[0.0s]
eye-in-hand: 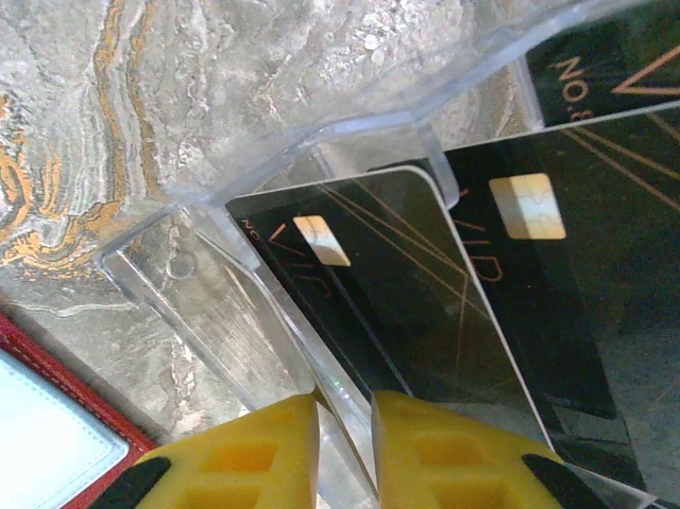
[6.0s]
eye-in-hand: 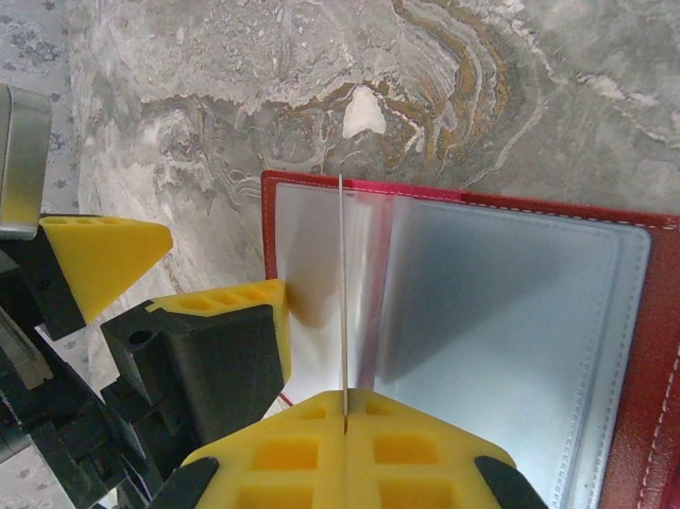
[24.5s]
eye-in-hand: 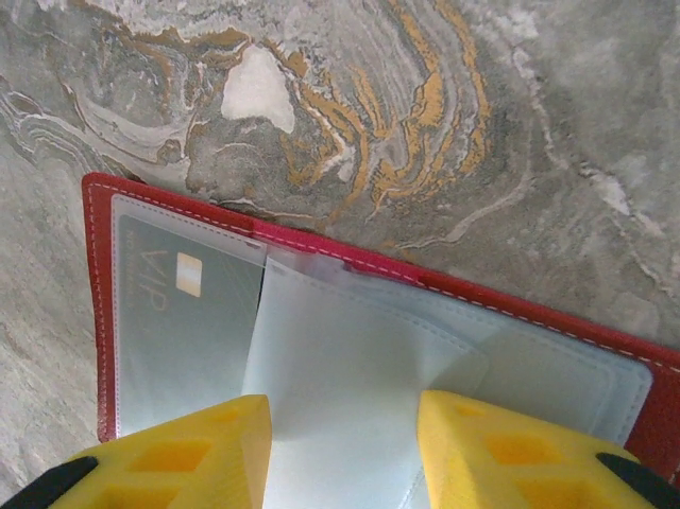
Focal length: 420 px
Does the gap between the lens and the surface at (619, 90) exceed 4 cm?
yes

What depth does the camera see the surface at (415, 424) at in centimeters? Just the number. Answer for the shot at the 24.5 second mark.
9.6

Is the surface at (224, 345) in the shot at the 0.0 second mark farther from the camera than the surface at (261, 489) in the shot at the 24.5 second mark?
yes

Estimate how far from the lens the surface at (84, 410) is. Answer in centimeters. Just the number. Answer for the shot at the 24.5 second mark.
16.9

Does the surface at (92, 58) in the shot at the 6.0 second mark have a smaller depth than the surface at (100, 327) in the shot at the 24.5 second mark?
no

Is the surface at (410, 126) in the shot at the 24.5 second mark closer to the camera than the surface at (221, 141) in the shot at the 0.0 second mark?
yes

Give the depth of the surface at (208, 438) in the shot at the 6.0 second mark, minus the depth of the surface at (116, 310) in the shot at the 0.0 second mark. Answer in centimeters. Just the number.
2.2

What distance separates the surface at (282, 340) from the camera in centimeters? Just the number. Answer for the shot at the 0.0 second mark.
13.1

